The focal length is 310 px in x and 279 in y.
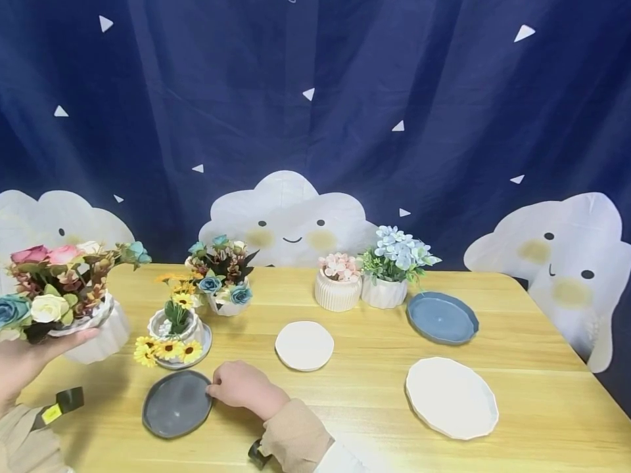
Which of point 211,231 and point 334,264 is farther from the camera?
point 211,231

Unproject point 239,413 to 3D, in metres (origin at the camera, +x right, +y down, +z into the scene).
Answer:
(-0.119, 0.304, 0.469)

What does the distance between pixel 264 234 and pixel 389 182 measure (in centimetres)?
30.2

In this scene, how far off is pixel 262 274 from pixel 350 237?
0.761 feet

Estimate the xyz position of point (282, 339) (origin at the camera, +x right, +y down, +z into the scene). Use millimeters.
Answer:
(-64, 214, 575)

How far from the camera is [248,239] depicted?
0.717 m

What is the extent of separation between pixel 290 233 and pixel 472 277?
1.480ft

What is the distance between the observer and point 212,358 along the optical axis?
1.786 ft

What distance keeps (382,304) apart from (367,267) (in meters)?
0.109

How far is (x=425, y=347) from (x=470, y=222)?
0.314 metres

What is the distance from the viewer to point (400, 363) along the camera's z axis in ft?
1.877

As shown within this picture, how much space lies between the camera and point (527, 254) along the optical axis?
741mm

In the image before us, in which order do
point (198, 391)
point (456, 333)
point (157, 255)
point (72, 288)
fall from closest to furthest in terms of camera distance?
1. point (72, 288)
2. point (198, 391)
3. point (456, 333)
4. point (157, 255)

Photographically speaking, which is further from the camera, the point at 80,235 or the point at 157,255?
the point at 157,255

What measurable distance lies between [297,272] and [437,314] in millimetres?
324

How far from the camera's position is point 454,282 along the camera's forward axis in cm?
75.3

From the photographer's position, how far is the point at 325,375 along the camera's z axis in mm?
541

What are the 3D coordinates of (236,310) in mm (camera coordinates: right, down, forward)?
(-167, 174, 638)

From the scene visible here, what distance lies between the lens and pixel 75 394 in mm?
354

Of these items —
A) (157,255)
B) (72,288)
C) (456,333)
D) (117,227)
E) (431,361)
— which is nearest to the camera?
(72,288)

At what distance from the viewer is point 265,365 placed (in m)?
0.546

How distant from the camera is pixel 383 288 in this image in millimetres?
647

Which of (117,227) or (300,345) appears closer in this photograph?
(300,345)
